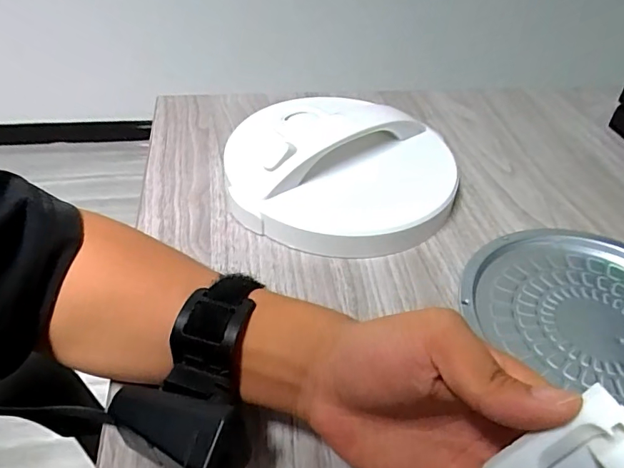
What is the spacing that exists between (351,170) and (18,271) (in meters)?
0.26

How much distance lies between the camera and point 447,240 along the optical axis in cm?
38.8

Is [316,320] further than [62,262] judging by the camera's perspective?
No

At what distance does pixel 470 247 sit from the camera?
14.92 inches

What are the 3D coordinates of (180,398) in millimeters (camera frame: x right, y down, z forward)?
(-62, 78, 230)

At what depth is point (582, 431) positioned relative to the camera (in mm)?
158

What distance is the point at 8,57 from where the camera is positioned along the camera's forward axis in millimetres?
562

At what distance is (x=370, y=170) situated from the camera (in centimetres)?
41.5

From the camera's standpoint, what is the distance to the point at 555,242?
383 millimetres

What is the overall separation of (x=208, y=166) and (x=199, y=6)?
13.8cm

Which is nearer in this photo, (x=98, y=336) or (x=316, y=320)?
(x=316, y=320)

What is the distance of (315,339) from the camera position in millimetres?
218

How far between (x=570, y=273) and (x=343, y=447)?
243 millimetres

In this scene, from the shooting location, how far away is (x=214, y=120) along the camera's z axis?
50.7 cm

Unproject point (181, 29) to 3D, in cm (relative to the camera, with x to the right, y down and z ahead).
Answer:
(-10.7, -16.8, 39.8)

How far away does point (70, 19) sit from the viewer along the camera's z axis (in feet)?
1.51

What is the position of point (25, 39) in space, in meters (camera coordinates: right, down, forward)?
(-0.306, -0.208, 0.518)

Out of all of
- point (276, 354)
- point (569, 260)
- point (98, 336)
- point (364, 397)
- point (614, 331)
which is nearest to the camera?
point (364, 397)

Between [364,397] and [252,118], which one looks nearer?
[364,397]

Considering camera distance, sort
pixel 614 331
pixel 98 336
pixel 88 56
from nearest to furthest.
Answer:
pixel 98 336 < pixel 614 331 < pixel 88 56

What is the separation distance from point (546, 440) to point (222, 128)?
42.1cm

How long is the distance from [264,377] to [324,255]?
14.8 cm

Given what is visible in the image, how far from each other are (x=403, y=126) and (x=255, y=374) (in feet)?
0.91
